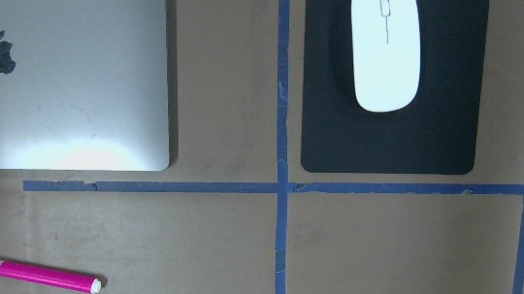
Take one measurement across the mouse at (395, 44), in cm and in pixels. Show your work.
True span ≈ 5.8 cm
Endpoints: (353, 46), (420, 43)
Span in pixels = √((420 − 353)² + (46 − 43)²) = 67 px
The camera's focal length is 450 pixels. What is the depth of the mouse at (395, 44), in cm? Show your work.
Depth = focal length × true span ÷ span in pixels = 450 × 5.8 ÷ 67 = 39.0 cm
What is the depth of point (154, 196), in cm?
43.6
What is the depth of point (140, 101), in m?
0.41
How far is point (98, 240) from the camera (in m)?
0.45
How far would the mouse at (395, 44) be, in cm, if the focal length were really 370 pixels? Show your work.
Depth = focal length × true span ÷ span in pixels = 370 × 5.8 ÷ 67 = 32.0 cm
